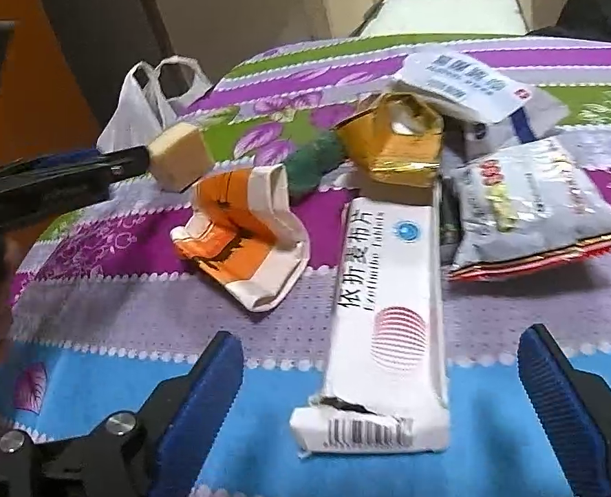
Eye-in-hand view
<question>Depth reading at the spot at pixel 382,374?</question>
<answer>15.0 centimeters</answer>
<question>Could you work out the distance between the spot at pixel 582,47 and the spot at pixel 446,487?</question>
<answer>41.1 centimeters</answer>
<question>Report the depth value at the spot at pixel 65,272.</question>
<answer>30.5 centimeters</answer>
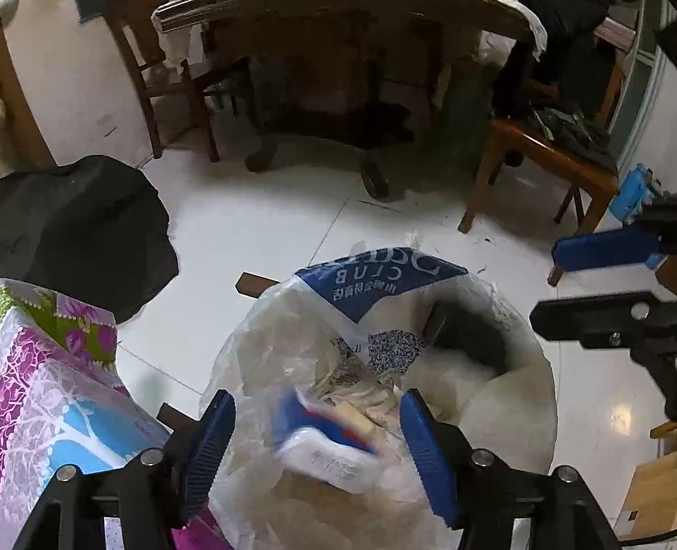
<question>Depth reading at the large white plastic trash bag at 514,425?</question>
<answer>19.0 centimeters</answer>
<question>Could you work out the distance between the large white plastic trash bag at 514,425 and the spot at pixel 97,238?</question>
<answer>111.2 centimeters</answer>
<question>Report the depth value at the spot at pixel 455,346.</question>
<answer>27.4 centimeters</answer>
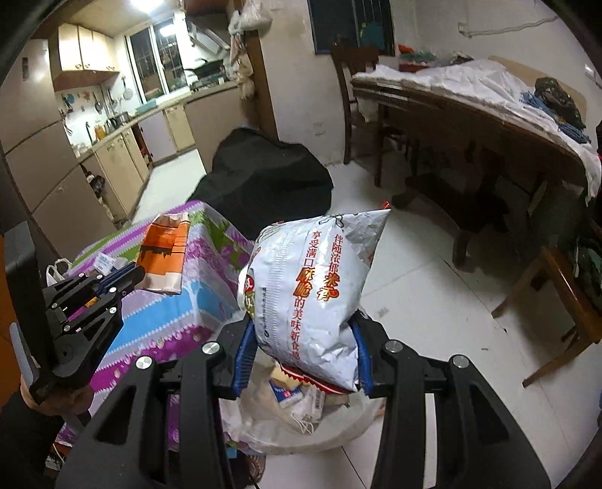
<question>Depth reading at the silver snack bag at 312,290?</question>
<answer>9.0 centimeters</answer>
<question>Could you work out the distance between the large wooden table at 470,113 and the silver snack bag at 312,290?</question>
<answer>55.2 centimeters</answer>
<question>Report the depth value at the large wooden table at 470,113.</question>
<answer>34.6 centimeters</answer>
